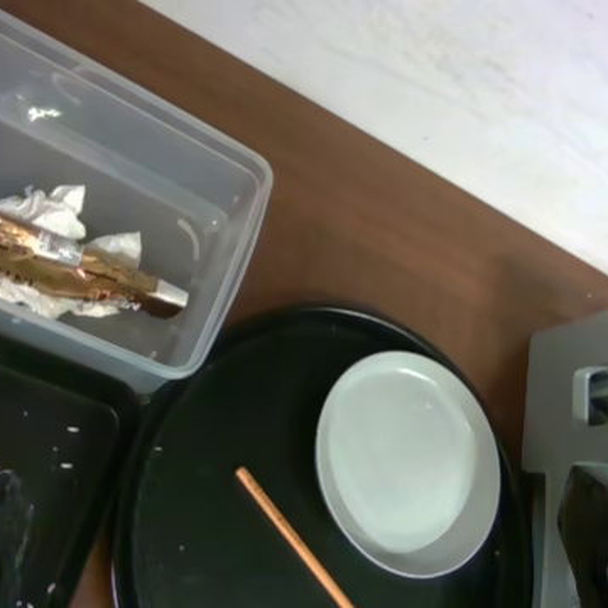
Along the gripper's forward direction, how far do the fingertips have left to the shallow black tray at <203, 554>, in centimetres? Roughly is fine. 20
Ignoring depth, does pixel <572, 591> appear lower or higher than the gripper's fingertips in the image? Lower.
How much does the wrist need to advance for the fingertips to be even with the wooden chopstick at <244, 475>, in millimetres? 254
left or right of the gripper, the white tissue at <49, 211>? left
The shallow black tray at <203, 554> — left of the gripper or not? Yes.
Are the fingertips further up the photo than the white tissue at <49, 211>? No.
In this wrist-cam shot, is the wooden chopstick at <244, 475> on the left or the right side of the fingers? left
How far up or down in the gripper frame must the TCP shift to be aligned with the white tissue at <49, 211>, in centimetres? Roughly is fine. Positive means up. -4
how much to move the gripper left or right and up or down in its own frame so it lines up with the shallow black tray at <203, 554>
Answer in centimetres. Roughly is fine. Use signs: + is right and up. -7, -26
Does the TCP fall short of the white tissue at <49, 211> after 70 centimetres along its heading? No.
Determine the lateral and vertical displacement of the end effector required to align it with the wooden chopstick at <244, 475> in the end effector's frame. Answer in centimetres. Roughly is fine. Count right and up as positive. -4, -23
